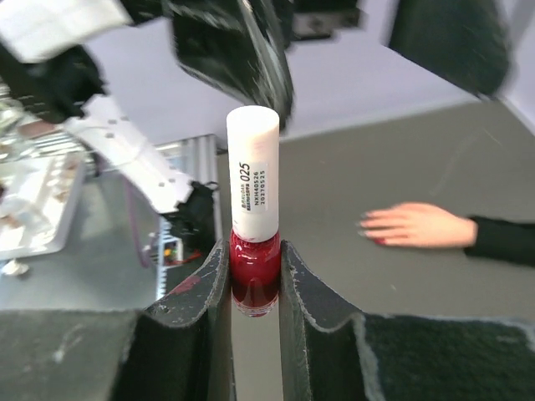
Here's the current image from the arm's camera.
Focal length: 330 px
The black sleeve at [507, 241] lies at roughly 20.9in from the camera.
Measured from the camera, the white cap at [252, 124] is 3.6in away.
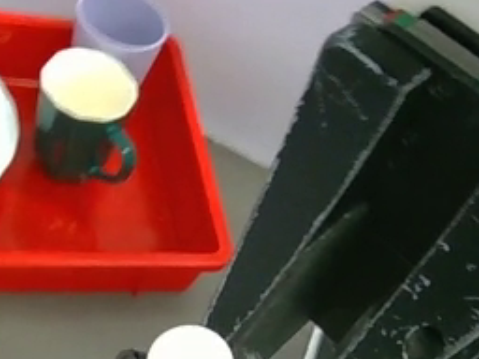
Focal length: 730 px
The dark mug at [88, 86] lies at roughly 25.5in from the camera.
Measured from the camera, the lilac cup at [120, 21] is 28.2in away.
